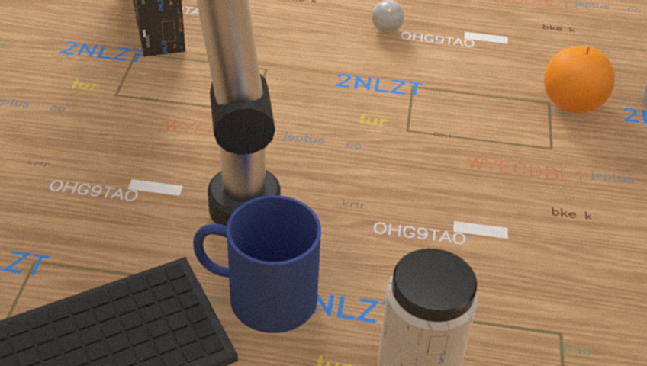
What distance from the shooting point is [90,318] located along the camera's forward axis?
0.85 metres

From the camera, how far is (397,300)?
0.75 meters

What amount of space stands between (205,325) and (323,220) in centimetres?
18.9

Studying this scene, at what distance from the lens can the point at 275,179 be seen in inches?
38.12

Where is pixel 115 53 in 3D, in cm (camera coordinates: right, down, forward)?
(-26.3, -16.3, 116.8)

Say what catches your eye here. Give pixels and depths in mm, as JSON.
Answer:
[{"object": "jar", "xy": [428, 310], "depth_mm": 736}, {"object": "mug", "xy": [267, 284], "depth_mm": 818}]

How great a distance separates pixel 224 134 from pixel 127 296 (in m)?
0.18

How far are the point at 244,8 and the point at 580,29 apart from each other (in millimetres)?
620

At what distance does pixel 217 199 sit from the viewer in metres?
0.94

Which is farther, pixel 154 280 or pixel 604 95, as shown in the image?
pixel 604 95

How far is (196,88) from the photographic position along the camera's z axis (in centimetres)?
112.5

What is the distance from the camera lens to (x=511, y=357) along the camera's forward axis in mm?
860

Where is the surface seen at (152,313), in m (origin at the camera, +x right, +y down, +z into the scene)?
(-0.158, 0.121, 0.859)

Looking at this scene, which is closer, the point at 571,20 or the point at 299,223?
the point at 299,223

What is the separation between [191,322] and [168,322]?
0.02 meters

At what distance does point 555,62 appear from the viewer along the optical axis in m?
1.09

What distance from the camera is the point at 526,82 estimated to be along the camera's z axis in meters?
1.16

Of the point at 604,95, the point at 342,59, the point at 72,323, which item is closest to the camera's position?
the point at 72,323
